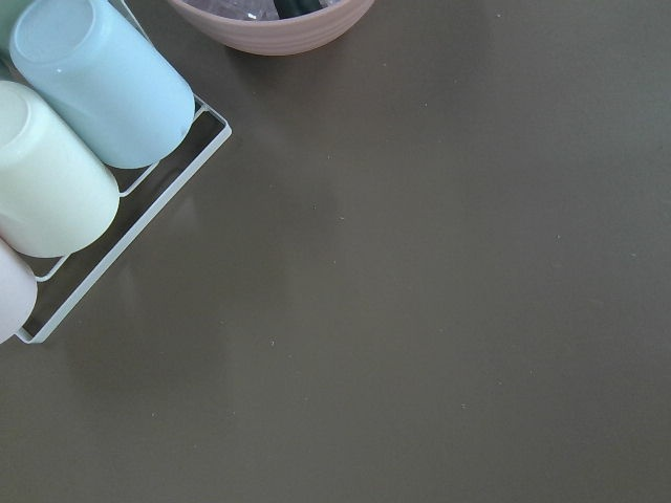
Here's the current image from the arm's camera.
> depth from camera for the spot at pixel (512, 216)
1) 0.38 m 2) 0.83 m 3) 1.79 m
1)
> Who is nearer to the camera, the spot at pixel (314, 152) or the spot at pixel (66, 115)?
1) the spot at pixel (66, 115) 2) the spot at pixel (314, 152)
1)
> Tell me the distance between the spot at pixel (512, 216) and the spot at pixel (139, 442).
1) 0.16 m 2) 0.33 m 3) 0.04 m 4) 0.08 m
2)
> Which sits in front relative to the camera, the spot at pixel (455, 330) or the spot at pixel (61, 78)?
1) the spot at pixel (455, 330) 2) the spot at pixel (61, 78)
2)
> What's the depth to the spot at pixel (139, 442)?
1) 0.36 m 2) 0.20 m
1)
